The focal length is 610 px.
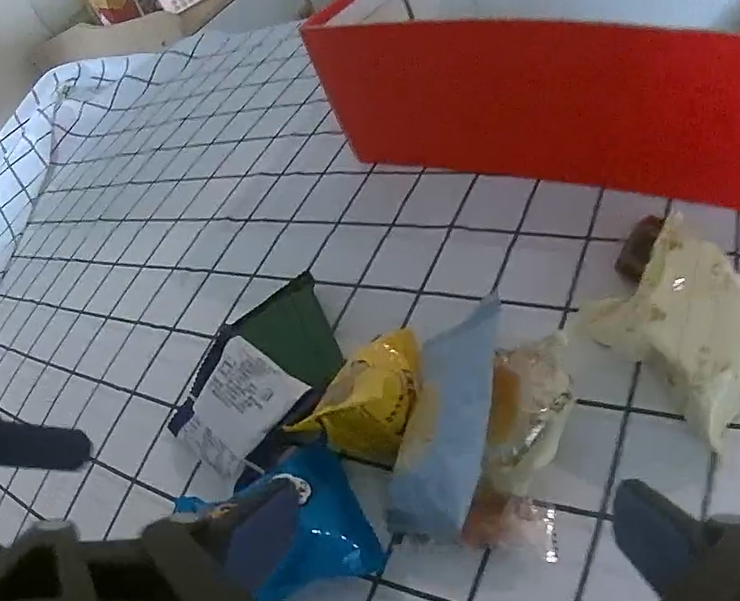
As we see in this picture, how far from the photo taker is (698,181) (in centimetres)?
26.9

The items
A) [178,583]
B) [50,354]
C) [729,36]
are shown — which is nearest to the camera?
[178,583]

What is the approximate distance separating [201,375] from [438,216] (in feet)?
0.52

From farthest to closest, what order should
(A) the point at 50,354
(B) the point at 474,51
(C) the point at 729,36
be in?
(A) the point at 50,354 > (B) the point at 474,51 > (C) the point at 729,36

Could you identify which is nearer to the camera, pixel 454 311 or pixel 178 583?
pixel 178 583

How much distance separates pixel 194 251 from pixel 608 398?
0.29 metres

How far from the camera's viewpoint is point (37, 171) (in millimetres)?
647

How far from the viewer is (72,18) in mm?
816

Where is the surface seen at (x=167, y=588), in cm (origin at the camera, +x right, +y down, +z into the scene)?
(-2.8, 3.7, 7.2)

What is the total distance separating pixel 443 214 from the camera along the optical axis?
34.2 centimetres

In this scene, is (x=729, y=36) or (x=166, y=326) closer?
(x=729, y=36)

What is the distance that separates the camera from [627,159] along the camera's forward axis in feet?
0.94

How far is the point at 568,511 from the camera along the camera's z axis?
0.21 metres

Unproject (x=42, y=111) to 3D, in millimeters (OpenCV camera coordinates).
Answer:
(-446, -256, 702)

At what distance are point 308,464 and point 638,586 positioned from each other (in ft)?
0.44

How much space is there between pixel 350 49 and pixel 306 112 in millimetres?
175

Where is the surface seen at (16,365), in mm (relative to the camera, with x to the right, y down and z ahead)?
(-281, 45, 419)

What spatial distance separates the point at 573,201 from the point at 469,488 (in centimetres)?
18.7

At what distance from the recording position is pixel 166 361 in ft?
1.14

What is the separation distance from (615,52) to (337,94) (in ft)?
0.58

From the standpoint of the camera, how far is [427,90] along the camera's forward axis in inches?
12.54

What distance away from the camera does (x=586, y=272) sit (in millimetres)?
280
